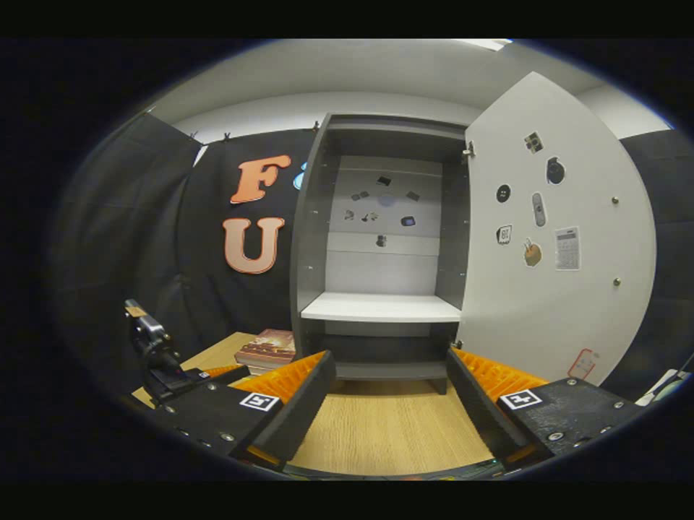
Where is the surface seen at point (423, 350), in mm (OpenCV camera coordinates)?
(240, 332, 619)

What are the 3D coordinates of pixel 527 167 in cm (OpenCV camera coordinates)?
(27.3, -18.3, 22.3)

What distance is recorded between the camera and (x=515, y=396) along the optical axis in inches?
1.99

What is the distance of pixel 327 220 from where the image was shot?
0.71m

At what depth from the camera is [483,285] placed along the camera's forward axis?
37.7cm

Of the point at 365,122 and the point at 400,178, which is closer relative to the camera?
the point at 365,122

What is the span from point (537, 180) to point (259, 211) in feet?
3.15

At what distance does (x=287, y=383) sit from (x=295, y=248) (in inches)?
14.35

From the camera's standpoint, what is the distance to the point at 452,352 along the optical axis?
4.99 inches

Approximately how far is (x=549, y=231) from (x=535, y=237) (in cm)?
3.5

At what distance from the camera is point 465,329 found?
0.43 meters

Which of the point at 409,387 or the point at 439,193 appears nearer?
the point at 409,387

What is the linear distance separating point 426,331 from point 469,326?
1.188ft

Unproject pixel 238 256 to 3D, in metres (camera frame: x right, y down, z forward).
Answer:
(-0.502, -0.031, 0.905)

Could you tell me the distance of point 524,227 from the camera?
0.25 m

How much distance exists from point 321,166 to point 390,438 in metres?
0.76

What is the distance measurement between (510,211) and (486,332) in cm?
26.6

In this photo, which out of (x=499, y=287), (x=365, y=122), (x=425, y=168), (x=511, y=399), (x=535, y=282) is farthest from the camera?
(x=425, y=168)

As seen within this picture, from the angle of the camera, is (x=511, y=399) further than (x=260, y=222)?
No

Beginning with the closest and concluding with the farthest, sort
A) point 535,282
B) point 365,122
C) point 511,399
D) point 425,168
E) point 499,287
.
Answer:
1. point 511,399
2. point 535,282
3. point 499,287
4. point 365,122
5. point 425,168

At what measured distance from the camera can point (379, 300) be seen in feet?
2.17

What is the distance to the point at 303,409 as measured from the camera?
80mm

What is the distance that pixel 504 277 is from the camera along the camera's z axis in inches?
12.12
